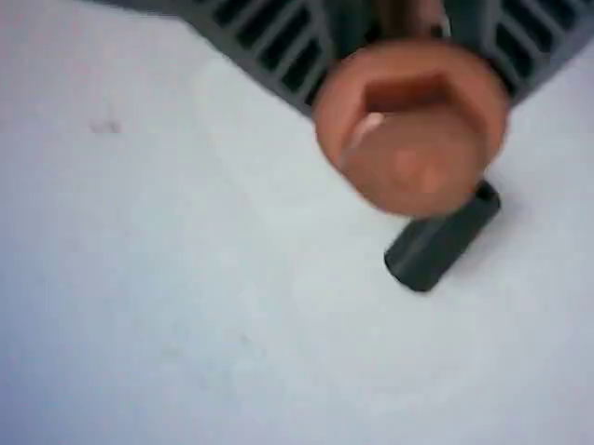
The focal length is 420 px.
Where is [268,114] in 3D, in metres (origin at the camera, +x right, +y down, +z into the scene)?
(-0.018, -0.067, 0.261)

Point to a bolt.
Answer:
(411, 139)

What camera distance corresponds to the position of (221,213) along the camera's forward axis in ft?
0.795

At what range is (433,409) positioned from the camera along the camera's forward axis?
220 millimetres

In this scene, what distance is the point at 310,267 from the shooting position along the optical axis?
237 millimetres

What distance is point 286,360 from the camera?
8.70 inches

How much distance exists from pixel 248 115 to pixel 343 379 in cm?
16.2

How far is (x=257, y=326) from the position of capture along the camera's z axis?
0.738 feet

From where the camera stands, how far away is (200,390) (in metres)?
0.213

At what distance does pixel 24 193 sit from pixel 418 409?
24.4cm

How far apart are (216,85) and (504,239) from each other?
199 mm

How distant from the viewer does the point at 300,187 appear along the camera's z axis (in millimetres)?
250

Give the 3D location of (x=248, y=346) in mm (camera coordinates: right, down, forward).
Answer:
(-25, 65, 222)

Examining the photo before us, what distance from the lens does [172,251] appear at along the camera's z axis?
23.4cm

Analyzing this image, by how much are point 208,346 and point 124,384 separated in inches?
1.73
